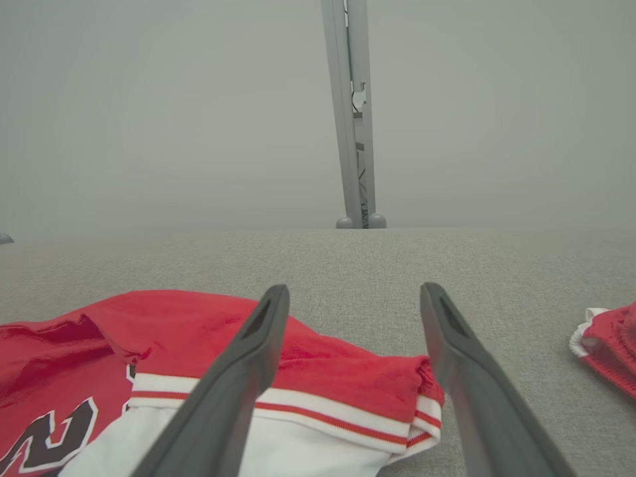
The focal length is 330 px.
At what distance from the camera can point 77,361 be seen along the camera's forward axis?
0.765 ft

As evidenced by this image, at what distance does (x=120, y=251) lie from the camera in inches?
18.01

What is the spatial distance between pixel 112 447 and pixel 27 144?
2.985 ft

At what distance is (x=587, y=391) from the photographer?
184 mm

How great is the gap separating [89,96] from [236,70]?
0.324 metres

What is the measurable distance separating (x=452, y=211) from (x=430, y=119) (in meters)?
0.198

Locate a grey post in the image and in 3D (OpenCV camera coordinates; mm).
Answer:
(354, 113), at (68, -237, 640)

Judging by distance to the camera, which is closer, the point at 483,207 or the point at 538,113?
the point at 538,113

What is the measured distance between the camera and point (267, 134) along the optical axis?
0.684 m

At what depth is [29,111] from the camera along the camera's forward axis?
755 millimetres

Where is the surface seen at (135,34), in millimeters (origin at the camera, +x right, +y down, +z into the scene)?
(-326, -364, 636)

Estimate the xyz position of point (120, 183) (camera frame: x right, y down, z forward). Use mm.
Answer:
(-454, -126, 809)

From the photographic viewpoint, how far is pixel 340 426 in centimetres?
15.7

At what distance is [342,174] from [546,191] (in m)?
0.419

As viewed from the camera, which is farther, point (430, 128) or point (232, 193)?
point (232, 193)

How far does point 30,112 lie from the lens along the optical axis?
2.482 feet

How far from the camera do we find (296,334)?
0.204m

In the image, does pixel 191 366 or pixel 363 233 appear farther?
pixel 363 233
